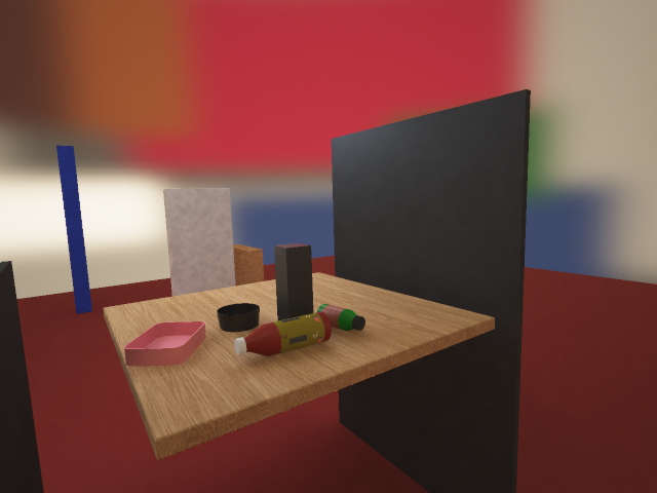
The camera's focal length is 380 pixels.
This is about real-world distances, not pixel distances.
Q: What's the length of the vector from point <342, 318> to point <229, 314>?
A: 292 millimeters
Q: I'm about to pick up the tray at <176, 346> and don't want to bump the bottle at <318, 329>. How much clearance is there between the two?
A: 93 millimeters
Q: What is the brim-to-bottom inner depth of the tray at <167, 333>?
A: 30 millimeters
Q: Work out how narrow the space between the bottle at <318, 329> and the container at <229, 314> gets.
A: 121 millimeters
